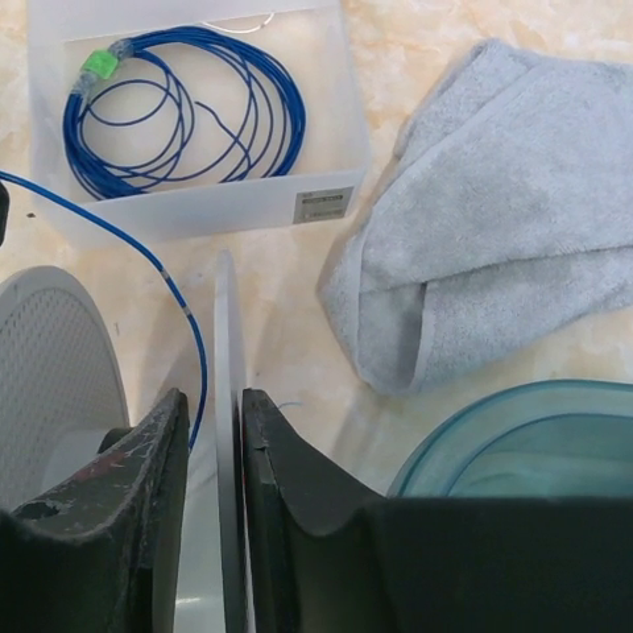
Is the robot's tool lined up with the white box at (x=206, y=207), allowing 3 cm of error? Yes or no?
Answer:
no
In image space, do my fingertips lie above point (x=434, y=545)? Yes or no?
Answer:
Yes.
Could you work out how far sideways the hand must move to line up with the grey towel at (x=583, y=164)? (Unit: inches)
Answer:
7.3 in right, roughly.
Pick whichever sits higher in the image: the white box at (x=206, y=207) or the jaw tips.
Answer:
In the image, the white box at (x=206, y=207) appears higher than the jaw tips.
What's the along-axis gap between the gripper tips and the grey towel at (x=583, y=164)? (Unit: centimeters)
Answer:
Something like 16.9 cm.
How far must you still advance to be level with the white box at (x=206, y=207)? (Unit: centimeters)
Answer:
15.9 cm forward.
